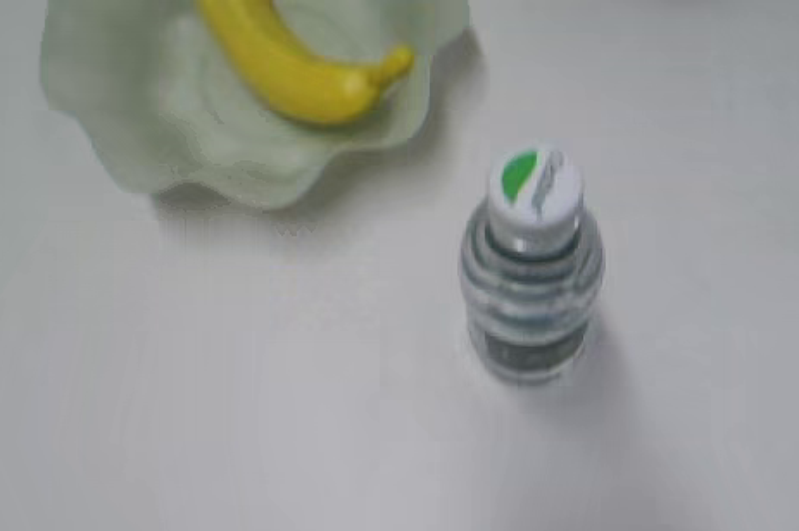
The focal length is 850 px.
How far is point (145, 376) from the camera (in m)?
0.437
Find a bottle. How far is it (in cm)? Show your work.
Position in the image: (534, 254)
Endpoints: (461, 265), (603, 265)
Apparent span = 603 − 461 = 142 px
Physical span ≈ 5.4 cm
Depth = focal length × physical span / apparent span = 850 × 5.4 / 142 = 32.3 cm
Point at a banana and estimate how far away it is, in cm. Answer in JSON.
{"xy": [308, 87], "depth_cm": 43.7}
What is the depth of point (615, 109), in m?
0.467
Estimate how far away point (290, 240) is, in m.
0.453
